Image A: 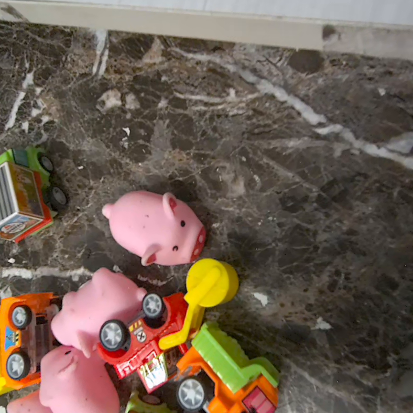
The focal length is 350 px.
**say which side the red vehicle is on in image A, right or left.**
left

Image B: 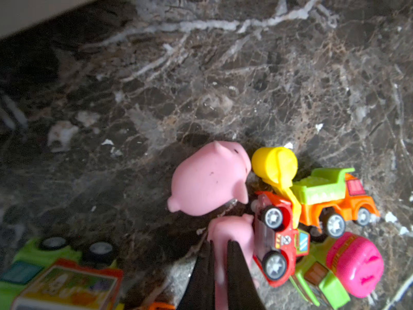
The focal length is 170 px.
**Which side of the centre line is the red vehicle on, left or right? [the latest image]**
right

